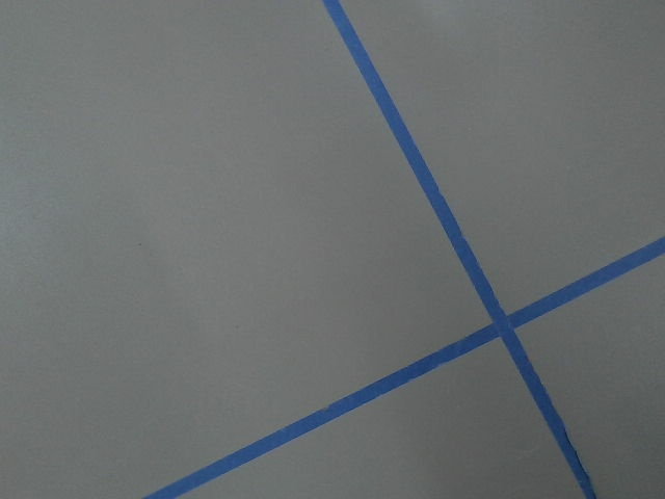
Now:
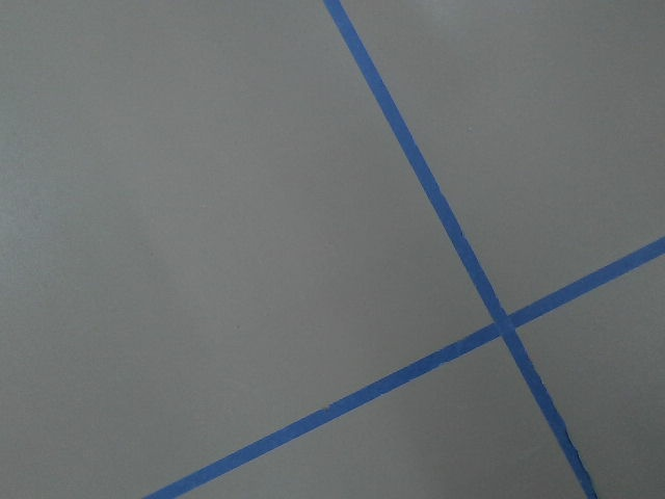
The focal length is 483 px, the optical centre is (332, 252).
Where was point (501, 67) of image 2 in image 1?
[500, 67]
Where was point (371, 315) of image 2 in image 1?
[370, 315]
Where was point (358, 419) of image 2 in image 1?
[358, 419]
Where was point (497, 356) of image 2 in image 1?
[496, 356]
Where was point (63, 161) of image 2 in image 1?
[62, 161]
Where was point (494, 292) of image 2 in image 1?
[493, 293]
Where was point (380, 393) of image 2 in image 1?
[380, 393]
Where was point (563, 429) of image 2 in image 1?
[562, 430]
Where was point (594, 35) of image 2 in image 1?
[594, 35]
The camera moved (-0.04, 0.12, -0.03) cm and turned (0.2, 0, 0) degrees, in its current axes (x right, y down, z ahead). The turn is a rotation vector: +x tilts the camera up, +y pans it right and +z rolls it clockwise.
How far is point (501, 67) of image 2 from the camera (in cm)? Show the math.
Match in image 1: (500, 67)
Lens distortion: small
Corrected for the turn = (500, 67) rotated by (-0.2, 0, 0) degrees = (500, 69)
Disparity in y = 69 - 67 = 2 px, too small to triangulate
Estimated depth ≈ 33.5 cm
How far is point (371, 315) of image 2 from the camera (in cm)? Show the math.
Match in image 1: (370, 315)
Lens distortion: small
Corrected for the turn = (370, 315) rotated by (-0.2, 0, 0) degrees = (370, 317)
Disparity in y = 317 - 315 = 2 px, too small to triangulate
Estimated depth ≈ 33.6 cm
